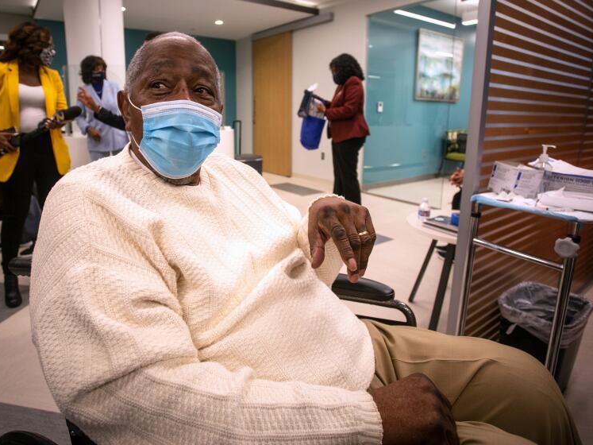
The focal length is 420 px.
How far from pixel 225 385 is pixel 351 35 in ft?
19.2

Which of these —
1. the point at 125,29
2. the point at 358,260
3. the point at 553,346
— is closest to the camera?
the point at 358,260

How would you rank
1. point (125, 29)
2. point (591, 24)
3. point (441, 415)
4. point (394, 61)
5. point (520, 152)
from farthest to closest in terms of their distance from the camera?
1. point (125, 29)
2. point (394, 61)
3. point (591, 24)
4. point (520, 152)
5. point (441, 415)

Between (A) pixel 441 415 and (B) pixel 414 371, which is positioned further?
(B) pixel 414 371

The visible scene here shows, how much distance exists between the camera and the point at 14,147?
2.24 meters

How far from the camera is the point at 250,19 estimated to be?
21.9 feet

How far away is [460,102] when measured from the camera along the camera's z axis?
605 cm

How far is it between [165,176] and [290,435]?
579mm

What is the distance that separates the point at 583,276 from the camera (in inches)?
105

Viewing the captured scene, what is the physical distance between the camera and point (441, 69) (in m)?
5.68

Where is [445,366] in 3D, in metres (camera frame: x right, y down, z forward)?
(0.33, 0.32, 0.95)

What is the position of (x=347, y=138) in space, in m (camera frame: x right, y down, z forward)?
(0.49, -0.81, 4.11)

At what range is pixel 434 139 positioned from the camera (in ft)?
19.8

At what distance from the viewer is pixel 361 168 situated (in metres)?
5.91

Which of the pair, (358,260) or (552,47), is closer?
(358,260)

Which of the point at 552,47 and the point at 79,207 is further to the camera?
the point at 552,47

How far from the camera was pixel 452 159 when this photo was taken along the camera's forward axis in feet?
19.9

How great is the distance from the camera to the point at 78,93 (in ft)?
9.85

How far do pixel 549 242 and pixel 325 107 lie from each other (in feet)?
8.52

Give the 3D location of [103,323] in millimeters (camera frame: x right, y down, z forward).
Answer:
(-277, 145, 609)

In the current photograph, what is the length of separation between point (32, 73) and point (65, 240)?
217 cm

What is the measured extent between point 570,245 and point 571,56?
1238 mm

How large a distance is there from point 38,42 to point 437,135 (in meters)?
5.10
